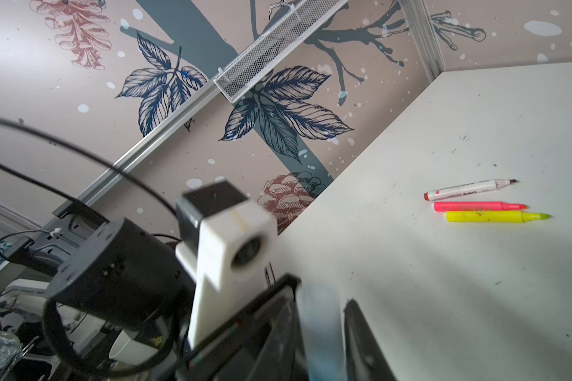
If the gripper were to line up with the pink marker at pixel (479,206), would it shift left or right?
Right
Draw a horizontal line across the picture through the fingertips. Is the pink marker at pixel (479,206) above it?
Yes
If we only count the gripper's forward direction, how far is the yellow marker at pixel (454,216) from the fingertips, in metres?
~0.236 m
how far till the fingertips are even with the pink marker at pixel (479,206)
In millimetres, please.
~230 mm
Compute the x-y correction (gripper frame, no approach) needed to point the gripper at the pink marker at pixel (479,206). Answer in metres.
Right 0.241 m / down 0.104 m
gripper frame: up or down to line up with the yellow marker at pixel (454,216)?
Down
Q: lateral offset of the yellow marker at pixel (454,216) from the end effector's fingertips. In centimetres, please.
Right 21.2 cm
